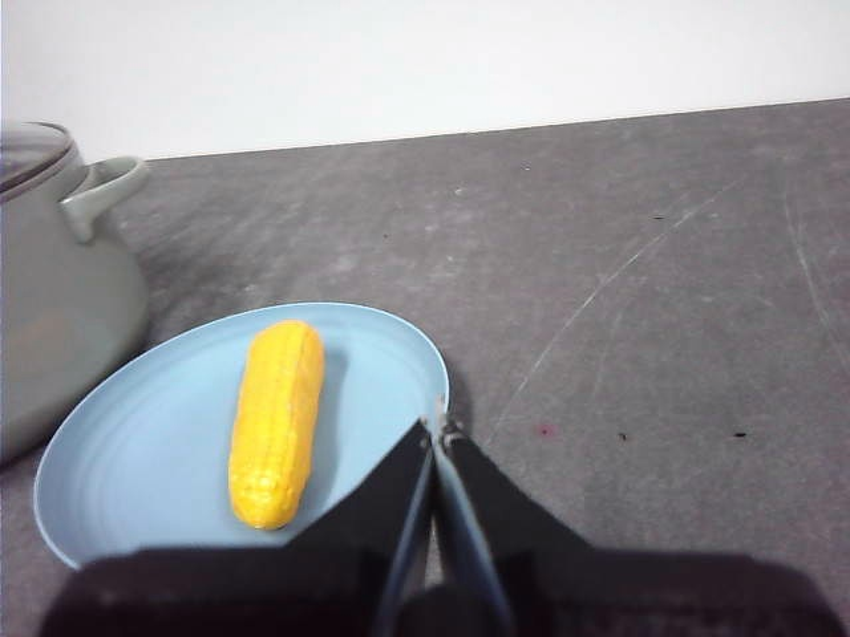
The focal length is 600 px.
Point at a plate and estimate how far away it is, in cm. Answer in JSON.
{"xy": [130, 477], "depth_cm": 29.6}
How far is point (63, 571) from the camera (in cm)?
25.9
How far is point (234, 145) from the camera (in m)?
0.79
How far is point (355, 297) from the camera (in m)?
0.43
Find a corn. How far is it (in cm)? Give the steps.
Pixel: (284, 368)
Opposite edges: (235, 418), (313, 429)
Apparent size = sqrt((313 - 235)**2 + (429 - 418)**2) = 79 px
Physical size ~ 3.6 cm
Distance from the camera = focal length * physical size / apparent size = 600 * 3.6 / 79 = 27.3 cm
